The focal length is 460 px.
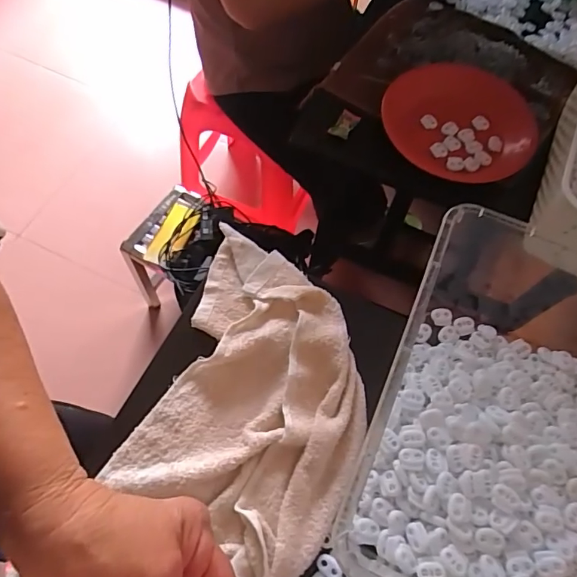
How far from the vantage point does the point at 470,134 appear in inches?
24.13

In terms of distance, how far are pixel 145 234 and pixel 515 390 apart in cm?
82.4

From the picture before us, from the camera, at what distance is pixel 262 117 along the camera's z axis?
92.6 centimetres

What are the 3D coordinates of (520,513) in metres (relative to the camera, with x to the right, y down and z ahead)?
(0.191, 0.185, 0.382)

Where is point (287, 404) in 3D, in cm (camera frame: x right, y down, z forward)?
(-0.1, 10.9, 43.7)

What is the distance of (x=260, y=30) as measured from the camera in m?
0.80

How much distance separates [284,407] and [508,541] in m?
0.21

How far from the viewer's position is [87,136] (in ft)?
5.46

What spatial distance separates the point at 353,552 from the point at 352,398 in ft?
0.42

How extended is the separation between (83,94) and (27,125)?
0.25m

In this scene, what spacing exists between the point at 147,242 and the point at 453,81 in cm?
69.5

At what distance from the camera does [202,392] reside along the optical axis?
451mm

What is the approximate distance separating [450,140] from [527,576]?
0.49 m

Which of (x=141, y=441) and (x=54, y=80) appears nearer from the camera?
(x=141, y=441)

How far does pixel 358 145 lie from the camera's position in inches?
23.43

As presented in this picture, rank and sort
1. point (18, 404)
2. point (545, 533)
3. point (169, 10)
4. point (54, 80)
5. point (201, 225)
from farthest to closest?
point (169, 10) → point (54, 80) → point (201, 225) → point (545, 533) → point (18, 404)

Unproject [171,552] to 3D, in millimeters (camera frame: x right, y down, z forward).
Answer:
(-61, 138, 243)

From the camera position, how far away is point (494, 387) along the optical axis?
0.45 meters

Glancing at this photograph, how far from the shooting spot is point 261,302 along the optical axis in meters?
0.48

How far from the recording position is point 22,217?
1.64 meters

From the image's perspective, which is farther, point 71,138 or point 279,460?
point 71,138

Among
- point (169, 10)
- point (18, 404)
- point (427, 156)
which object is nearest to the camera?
point (18, 404)

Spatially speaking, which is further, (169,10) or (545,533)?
(169,10)
